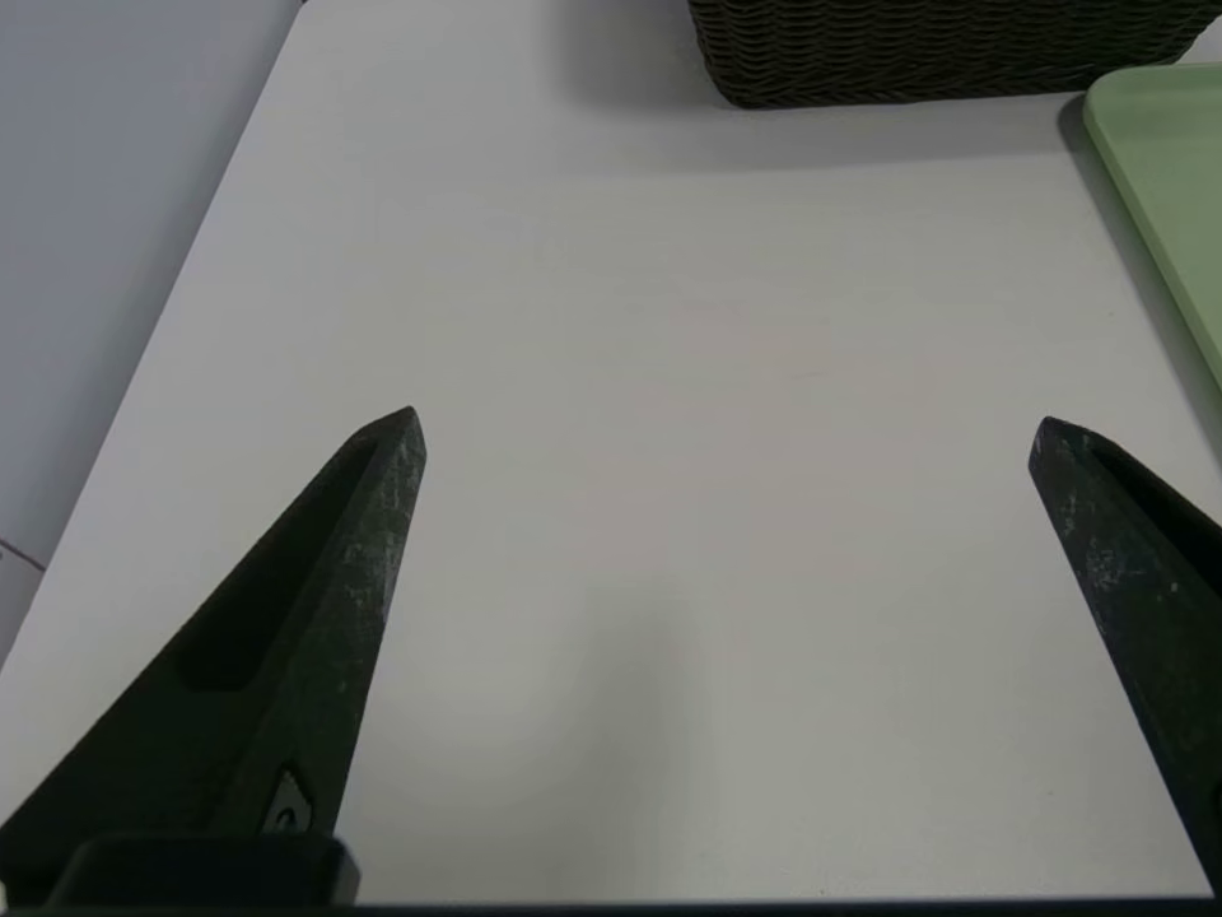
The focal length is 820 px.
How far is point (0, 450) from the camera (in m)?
0.29
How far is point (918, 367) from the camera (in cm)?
31.7
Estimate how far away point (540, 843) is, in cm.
23.0
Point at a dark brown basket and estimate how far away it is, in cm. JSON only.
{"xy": [796, 52], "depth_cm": 38.4}
